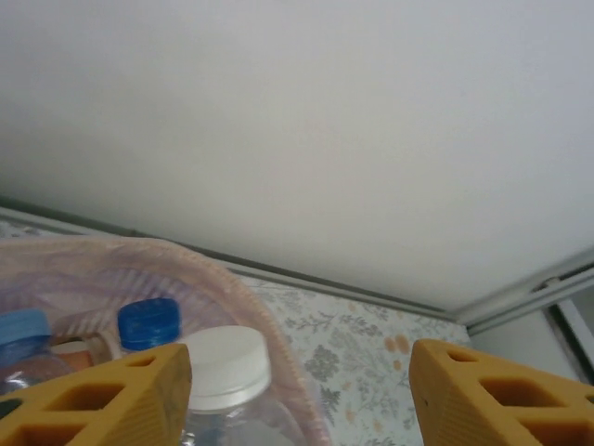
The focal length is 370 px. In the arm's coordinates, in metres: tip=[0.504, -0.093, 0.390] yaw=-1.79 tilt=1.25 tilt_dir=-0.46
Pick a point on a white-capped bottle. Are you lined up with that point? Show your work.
White-capped bottle: pixel (224, 368)
Going straight down, the gripper lands at: (206, 412)
Gap right in the picture ≈ 0.002 m
Gap up in the picture ≈ 0.015 m
Picture right, in the arm's axes = (cos(yaw), sin(yaw)) = (cos(-1.79), sin(-1.79)) = (-0.217, -0.976)
Picture up, in the arm's axes = (-sin(yaw), cos(yaw)) = (0.976, -0.217)
Move = gap right * picture right + gap up * picture up = 0.002 * (-0.217, -0.976) + 0.015 * (0.976, -0.217) = (0.014, -0.005) m
New position = tip + move = (0.504, -0.093) + (0.014, -0.005) = (0.518, -0.098) m
Length of the move = sqrt(0.014^2 + (-0.005)^2) = 0.015 m
Lined up (within 0.02 m)? 0.015 < 0.02, so yes
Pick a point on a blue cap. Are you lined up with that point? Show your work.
Blue cap: pixel (148, 324)
Going straight down, the gripper lands at: (206, 412)
Gap right in the picture ≈ -0.018 m
Gap up in the picture ≈ 0.049 m
Picture right, in the arm's axes = (cos(yaw), sin(yaw)) = (cos(-1.79), sin(-1.79)) = (-0.217, -0.976)
Picture up, in the arm's axes = (-sin(yaw), cos(yaw)) = (0.976, -0.217)
Move = gap right * picture right + gap up * picture up = -0.018 * (-0.217, -0.976) + 0.049 * (0.976, -0.217) = (0.052, 0.007) m
New position = tip + move = (0.504, -0.093) + (0.052, 0.007) = (0.556, -0.086) m
Length of the move = sqrt(0.052^2 + 0.007^2) = 0.052 m
Lined up (within 0.02 m)? 0.052 >= 0.02, so no
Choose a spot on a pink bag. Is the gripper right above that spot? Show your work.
Pink bag: pixel (214, 279)
Going straight down, the gripper lands at: (206, 412)
Gap right in the picture ≈ 0.004 m
Gap up in the picture ≈ 0.071 m
Picture right, in the arm's axes = (cos(yaw), sin(yaw)) = (cos(-1.79), sin(-1.79)) = (-0.217, -0.976)
Picture up, in the arm's axes = (-sin(yaw), cos(yaw)) = (0.976, -0.217)
Move = gap right * picture right + gap up * picture up = 0.004 * (-0.217, -0.976) + 0.071 * (0.976, -0.217) = (0.068, -0.019) m
New position = tip + move = (0.504, -0.093) + (0.068, -0.019) = (0.572, -0.112) m
Length of the move = sqrt(0.068^2 + (-0.019)^2) = 0.071 m
Lined up (within 0.02 m)? 0.071 >= 0.02, so no
